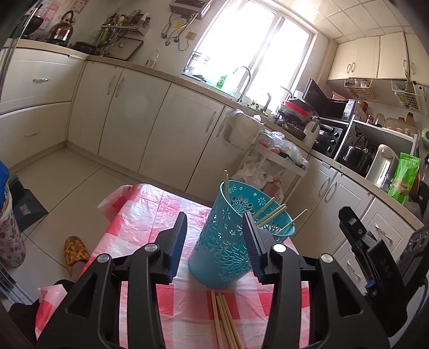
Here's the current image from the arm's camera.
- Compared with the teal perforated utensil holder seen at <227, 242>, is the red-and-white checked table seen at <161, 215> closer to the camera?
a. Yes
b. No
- b
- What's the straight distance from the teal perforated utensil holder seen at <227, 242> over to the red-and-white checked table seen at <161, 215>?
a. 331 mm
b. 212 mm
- b
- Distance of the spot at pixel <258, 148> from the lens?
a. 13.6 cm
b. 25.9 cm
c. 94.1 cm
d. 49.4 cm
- c
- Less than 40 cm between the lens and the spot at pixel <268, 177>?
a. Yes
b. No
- b
